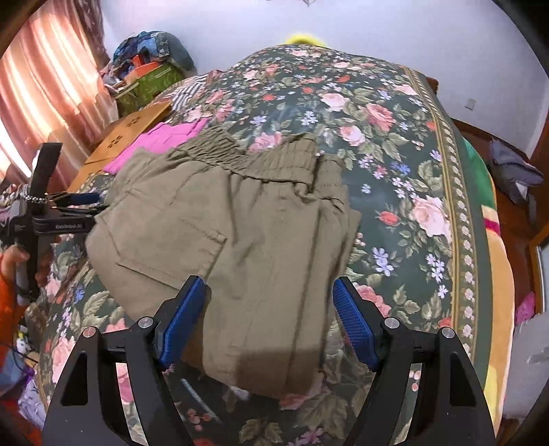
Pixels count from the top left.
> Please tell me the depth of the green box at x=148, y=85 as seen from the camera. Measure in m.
1.078
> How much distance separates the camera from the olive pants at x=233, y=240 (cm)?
14.1
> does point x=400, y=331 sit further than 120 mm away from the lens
no
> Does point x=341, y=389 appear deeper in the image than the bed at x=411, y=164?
no
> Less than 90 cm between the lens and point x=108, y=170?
yes
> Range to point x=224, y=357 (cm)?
9.7
